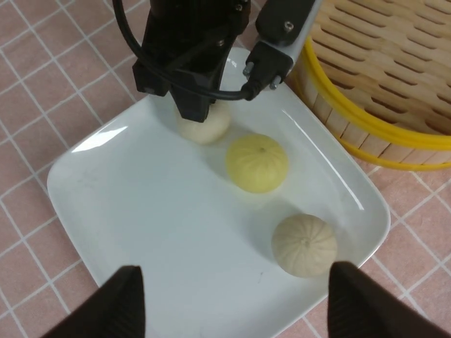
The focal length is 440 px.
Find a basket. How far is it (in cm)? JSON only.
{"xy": [405, 72], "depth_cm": 41.1}
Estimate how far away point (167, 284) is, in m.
0.392
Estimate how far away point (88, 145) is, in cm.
42.7
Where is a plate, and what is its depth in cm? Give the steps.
Location: (154, 211)
Endpoints: (137, 103), (298, 319)
Size in pixels = sqrt((298 - 137)^2 + (319 - 103)^2) = 269 px
True size ≈ 24.9 cm
Depth = focal length * true size / size in pixels = 440 * 24.9 / 269 = 40.7 cm
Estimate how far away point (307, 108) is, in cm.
41.6
